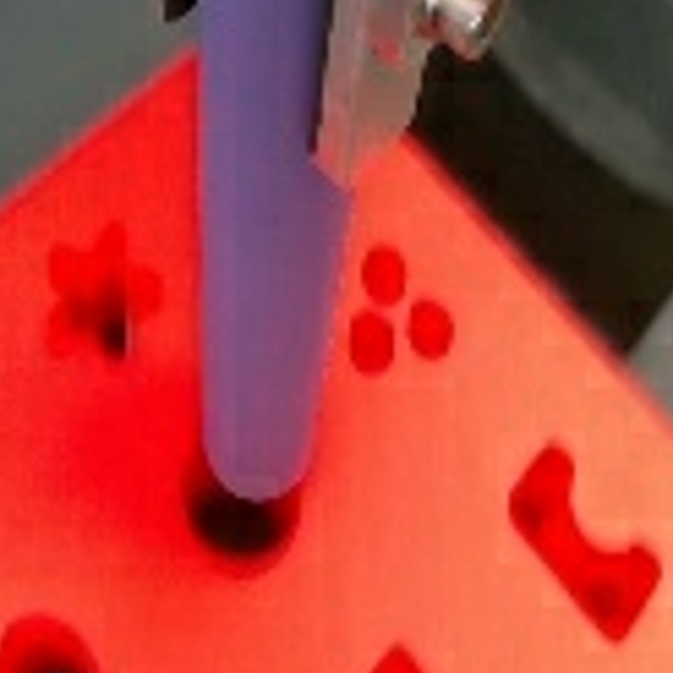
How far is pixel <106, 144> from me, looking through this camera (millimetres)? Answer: 285 mm.
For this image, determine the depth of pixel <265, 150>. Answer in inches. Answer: 5.6 in.
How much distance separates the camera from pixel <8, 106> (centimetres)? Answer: 34.3 cm.
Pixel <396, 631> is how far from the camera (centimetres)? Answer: 24.5 cm.
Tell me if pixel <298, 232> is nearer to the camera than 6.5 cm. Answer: No.
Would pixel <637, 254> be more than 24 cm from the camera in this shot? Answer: Yes.
